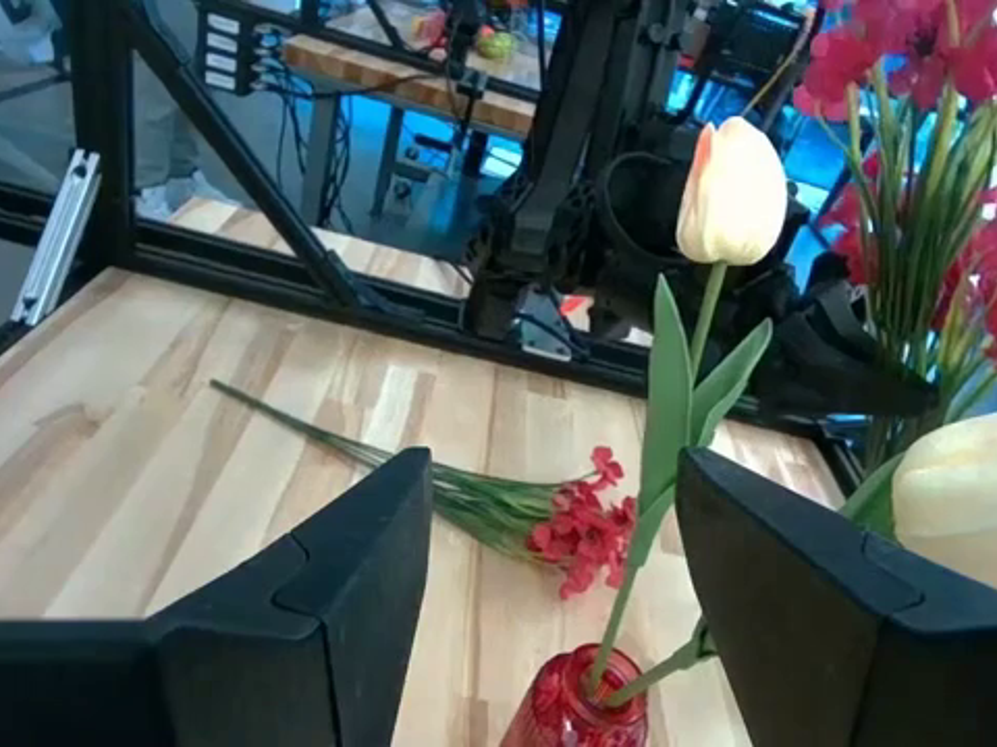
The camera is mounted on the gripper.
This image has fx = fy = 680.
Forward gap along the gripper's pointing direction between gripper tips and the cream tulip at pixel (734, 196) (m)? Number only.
0.121
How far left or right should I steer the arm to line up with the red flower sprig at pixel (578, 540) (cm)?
3.7 to the right
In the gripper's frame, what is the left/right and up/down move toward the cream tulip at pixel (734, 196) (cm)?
6.0 to the right, 3.1 up
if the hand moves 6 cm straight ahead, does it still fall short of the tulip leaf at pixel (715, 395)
Yes.
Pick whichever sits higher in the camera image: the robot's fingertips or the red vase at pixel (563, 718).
The robot's fingertips.
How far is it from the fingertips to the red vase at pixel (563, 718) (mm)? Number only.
199
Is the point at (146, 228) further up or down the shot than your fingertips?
Up.
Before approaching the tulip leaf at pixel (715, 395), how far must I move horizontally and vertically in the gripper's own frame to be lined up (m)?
0.066 to the right, 0.042 down
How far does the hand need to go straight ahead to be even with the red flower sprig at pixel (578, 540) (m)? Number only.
0.293
